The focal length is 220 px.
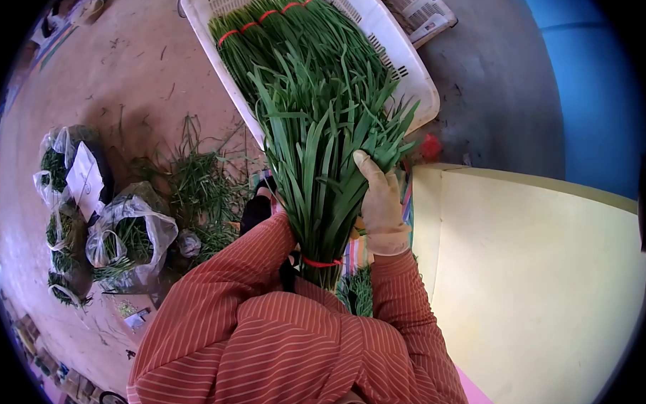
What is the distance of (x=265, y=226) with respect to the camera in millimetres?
387

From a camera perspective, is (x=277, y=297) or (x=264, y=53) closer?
(x=277, y=297)

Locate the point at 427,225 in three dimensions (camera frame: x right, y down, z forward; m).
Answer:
(0.619, 0.135, 1.180)

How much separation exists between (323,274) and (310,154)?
0.246m

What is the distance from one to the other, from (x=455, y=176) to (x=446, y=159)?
60.6 cm

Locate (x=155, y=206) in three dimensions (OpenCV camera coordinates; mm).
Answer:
(-858, 22, 874)

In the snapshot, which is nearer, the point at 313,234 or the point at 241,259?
the point at 241,259

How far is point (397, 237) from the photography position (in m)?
0.298

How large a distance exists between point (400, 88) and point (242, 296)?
2.119ft

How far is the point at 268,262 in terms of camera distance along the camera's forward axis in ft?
1.124

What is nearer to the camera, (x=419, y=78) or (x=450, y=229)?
(x=419, y=78)

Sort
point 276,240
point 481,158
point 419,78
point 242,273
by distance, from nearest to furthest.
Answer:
point 242,273 → point 276,240 → point 419,78 → point 481,158

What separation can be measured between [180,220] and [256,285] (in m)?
1.000

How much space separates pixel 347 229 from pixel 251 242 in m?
0.163

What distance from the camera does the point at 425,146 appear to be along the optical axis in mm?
1189

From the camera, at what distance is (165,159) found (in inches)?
37.89

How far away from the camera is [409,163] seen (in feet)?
4.034

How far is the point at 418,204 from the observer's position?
48.62 inches

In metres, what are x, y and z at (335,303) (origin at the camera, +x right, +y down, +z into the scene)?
(0.023, 0.195, 0.388)

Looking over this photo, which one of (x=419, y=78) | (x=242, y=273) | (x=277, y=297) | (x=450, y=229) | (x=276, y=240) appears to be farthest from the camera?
(x=450, y=229)

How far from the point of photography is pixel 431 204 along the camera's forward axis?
1115mm

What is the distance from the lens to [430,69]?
1.160 meters

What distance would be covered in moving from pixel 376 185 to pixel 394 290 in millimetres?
162
